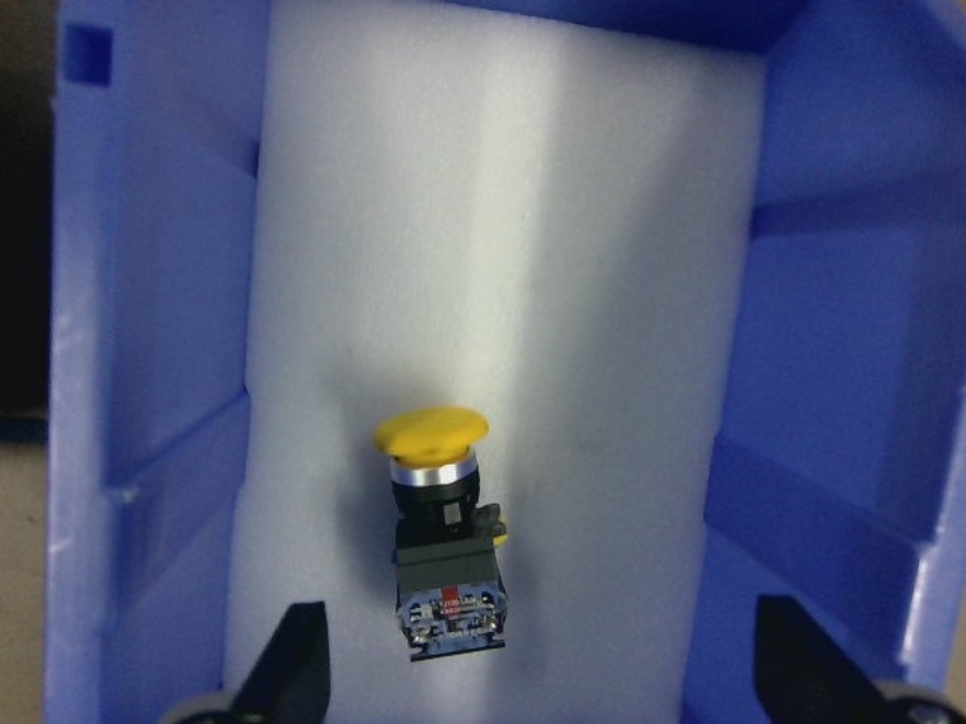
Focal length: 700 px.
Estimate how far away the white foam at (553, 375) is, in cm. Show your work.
Real size ≈ 17.2 cm
Edge pixels: (250, 352), (722, 389)
Apparent size = √((722 - 250)² + (389 - 352)²) = 473 px
Depth = focal length · real size / apparent size = 700 · 17.2 / 473 = 25.5 cm
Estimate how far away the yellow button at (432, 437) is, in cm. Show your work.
Real size ≈ 3.5 cm
Edge pixels: (373, 437), (480, 437)
Apparent size = 480 - 373 = 107 px
Depth = focal length · real size / apparent size = 700 · 3.5 / 107 = 22.9 cm
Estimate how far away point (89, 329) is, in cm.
13.2
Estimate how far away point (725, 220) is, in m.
0.26
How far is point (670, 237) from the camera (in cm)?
25.4
